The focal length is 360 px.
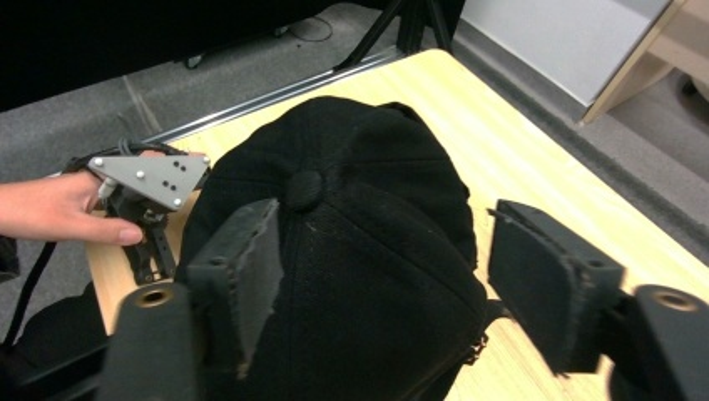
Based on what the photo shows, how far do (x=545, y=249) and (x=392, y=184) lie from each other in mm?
96

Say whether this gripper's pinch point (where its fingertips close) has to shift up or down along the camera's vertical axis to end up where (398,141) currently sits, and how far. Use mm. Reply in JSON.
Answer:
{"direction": "up", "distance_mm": 35}

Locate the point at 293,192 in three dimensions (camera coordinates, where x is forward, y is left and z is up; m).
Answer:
(0.131, 0.022, 0.003)

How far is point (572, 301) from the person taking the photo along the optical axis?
6.7 cm

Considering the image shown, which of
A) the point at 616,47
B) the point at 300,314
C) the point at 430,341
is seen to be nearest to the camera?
the point at 300,314

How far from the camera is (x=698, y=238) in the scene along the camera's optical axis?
115.9cm

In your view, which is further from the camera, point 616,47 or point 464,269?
point 616,47

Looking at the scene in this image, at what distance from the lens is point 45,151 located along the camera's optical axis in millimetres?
1249

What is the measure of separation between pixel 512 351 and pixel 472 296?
0.246 meters

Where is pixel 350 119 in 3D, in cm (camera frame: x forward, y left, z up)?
(16.0, 0.2, 3.6)

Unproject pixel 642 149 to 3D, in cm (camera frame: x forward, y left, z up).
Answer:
(135.7, -108.8, 19.1)

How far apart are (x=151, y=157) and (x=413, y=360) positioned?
26.1 cm

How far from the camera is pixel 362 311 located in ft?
0.436

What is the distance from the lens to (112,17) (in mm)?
1134

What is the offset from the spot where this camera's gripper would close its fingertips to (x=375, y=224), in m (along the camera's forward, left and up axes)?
(0.025, 0.001, -0.003)

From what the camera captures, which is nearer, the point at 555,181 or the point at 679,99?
the point at 555,181

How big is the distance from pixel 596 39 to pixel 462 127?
1.075m

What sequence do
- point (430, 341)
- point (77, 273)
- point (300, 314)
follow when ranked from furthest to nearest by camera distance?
point (77, 273) → point (430, 341) → point (300, 314)

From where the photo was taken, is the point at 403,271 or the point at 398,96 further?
the point at 398,96

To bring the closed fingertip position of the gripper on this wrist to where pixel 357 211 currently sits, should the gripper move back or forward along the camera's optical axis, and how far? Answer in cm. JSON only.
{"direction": "forward", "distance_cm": 2.2}

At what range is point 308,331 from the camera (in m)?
0.126

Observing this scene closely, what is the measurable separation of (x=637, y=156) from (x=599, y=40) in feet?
1.472

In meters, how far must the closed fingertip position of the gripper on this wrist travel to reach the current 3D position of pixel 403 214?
0.036

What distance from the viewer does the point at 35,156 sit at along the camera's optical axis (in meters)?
1.236

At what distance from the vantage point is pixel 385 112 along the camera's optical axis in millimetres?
171

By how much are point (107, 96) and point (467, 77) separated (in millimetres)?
1424

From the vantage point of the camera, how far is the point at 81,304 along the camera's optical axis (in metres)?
0.466
